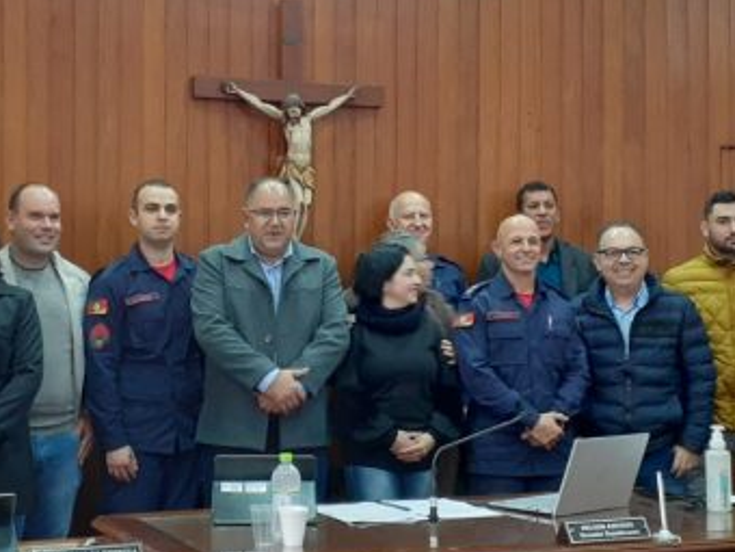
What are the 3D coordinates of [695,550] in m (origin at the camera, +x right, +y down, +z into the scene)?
(0.70, 0.59, 2.92)

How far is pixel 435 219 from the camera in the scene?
5503 millimetres

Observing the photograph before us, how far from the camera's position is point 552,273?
5071 mm

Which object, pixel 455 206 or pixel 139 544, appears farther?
pixel 455 206

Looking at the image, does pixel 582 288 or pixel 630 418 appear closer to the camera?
pixel 630 418

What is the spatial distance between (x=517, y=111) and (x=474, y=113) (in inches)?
8.0

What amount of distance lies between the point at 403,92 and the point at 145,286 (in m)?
1.87

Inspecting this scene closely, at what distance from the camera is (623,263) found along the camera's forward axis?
164 inches

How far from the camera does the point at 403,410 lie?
3.89 metres

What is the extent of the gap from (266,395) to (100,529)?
88cm

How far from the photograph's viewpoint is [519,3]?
18.7 ft

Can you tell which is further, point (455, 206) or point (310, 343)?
point (455, 206)

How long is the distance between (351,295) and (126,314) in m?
0.90

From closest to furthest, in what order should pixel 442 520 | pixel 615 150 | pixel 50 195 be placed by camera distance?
1. pixel 442 520
2. pixel 50 195
3. pixel 615 150

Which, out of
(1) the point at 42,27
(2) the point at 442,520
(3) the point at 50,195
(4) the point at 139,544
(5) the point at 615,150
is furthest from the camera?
(5) the point at 615,150

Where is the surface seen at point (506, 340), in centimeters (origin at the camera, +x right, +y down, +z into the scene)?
(43, 20, 413)

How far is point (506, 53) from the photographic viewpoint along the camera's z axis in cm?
567

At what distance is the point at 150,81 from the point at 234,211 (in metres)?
0.60

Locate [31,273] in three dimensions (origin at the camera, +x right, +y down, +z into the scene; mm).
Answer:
(-1031, -6, 4004)

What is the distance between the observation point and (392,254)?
3940 mm

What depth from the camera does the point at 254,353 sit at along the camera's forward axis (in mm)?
3809

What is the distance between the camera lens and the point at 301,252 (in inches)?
160

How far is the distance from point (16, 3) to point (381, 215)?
1662 mm
